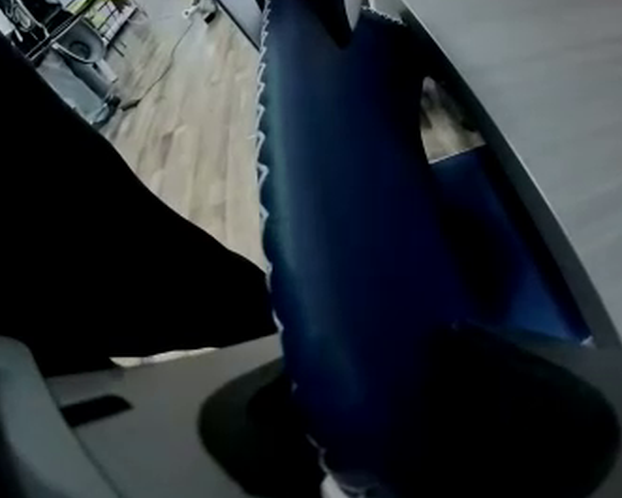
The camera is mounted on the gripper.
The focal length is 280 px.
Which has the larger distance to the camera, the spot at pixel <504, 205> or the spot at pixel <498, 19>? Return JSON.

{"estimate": "spot at pixel <504, 205>"}

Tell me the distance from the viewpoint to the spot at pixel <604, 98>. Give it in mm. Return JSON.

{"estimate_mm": 85}

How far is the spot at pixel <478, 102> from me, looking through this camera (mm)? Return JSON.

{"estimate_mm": 119}

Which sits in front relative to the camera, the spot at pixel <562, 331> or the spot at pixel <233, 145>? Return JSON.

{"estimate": "spot at pixel <562, 331>"}

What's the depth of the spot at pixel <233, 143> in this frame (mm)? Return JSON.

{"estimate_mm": 1320}

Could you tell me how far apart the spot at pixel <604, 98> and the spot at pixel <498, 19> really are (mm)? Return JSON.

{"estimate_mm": 102}

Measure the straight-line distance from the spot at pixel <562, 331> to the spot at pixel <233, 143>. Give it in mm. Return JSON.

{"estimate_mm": 1389}

